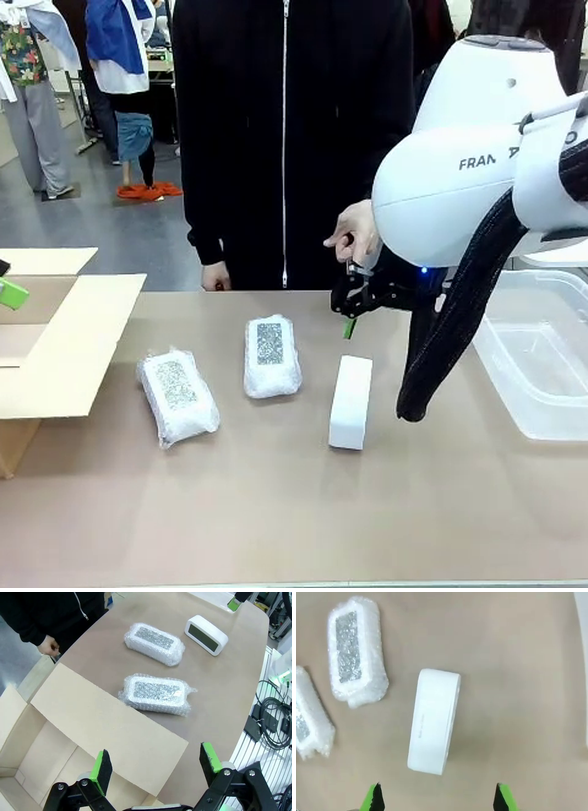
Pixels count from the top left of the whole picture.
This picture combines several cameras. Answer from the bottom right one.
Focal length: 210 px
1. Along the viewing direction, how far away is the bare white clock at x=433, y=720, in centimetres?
The bare white clock at x=433, y=720 has a depth from the camera of 24.3 centimetres.
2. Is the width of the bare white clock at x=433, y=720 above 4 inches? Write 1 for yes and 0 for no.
0
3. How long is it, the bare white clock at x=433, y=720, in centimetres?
The physical length of the bare white clock at x=433, y=720 comes to roughly 12.9 centimetres.
